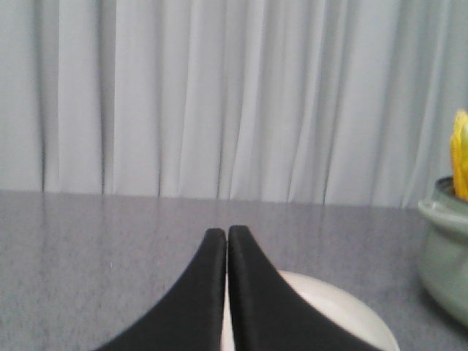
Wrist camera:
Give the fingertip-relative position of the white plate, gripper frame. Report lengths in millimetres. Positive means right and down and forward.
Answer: 121, 215, 198
